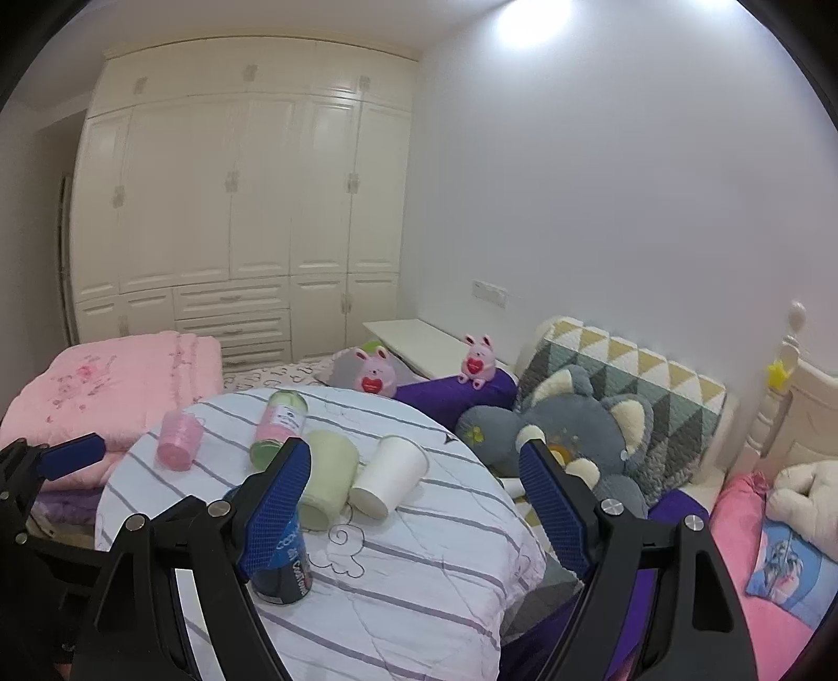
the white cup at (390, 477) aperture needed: 2 in
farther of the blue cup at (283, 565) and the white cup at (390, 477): the white cup
